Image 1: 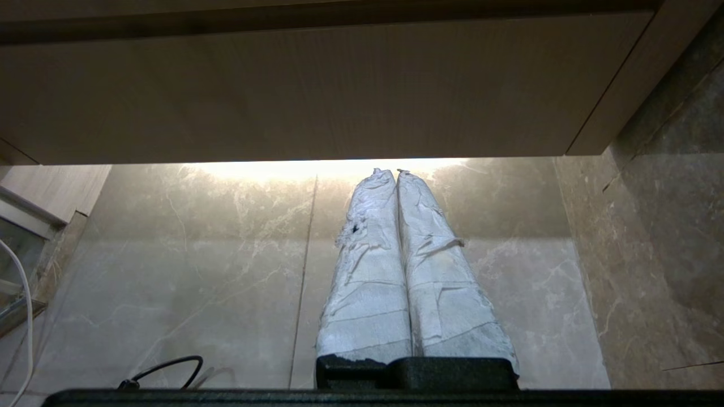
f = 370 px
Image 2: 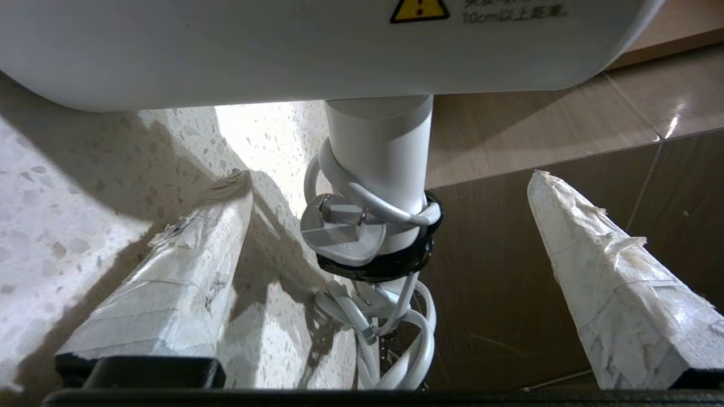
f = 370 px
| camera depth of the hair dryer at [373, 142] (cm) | 10.2 |
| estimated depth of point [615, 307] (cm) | 7.7 |
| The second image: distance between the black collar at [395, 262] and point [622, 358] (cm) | 8.1 |
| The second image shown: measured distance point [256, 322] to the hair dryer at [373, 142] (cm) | 8.8 |
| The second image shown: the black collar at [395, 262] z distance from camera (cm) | 14.3 |
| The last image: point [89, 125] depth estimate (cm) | 8.6 |
